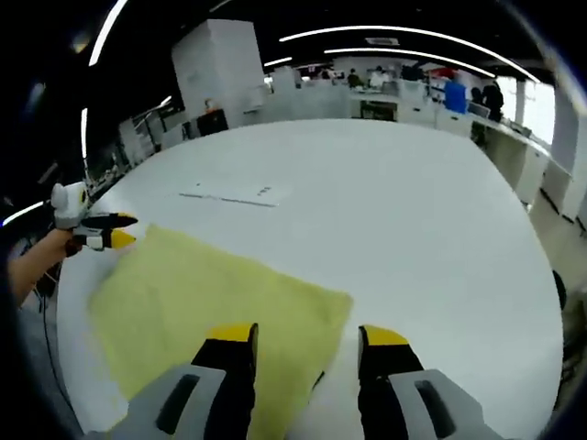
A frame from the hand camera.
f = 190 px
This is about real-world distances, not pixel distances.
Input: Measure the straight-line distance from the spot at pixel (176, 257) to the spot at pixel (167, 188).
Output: 36.1 centimeters
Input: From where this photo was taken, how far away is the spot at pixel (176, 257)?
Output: 22.0 centimeters
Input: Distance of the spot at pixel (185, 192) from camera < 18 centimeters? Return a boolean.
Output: false
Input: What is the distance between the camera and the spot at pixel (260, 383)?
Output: 10.9 centimeters
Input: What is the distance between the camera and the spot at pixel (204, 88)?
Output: 194.4 centimeters
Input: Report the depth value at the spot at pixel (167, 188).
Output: 45.0 centimeters
